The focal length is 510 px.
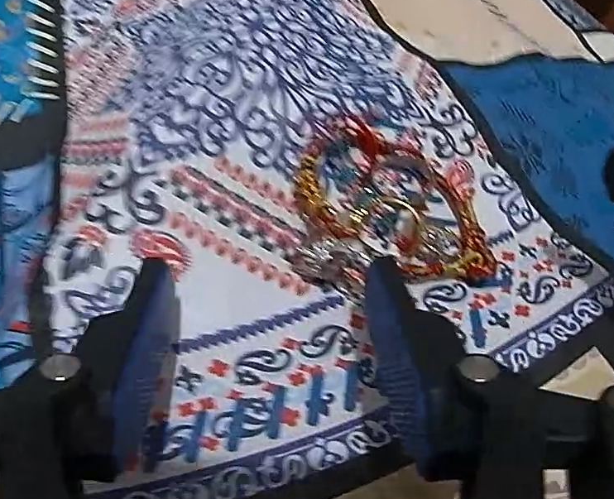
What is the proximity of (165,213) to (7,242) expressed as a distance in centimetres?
7.2

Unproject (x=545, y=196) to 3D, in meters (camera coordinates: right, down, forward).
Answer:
(0.093, -0.017, 0.183)

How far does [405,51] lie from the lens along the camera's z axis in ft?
0.710

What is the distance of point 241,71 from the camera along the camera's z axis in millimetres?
171

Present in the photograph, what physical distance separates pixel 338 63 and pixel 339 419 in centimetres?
13.8

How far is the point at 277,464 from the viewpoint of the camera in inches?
4.46

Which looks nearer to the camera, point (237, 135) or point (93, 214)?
point (93, 214)

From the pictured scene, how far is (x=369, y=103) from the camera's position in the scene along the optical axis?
7.15 inches

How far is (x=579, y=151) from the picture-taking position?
0.666 feet

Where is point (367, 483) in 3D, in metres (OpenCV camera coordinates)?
(0.015, 0.056, 0.111)

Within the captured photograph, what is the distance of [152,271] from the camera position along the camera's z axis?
0.109 metres

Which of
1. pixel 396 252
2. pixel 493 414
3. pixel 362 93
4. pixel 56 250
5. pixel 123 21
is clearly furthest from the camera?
pixel 123 21

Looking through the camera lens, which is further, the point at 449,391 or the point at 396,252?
the point at 396,252

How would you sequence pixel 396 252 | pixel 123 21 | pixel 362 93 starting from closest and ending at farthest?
pixel 396 252 < pixel 362 93 < pixel 123 21

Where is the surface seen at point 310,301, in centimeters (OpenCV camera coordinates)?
(0.1, 1.5, 14.5)

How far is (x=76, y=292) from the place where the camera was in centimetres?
13.3

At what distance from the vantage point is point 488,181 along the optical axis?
0.183 metres

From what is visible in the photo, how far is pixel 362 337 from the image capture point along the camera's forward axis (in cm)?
14.0

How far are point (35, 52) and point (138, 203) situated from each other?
13.2 cm

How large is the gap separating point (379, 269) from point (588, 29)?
315 mm

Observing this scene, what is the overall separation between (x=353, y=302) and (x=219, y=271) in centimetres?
3.9

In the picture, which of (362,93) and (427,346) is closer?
(427,346)

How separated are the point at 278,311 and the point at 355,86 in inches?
3.69
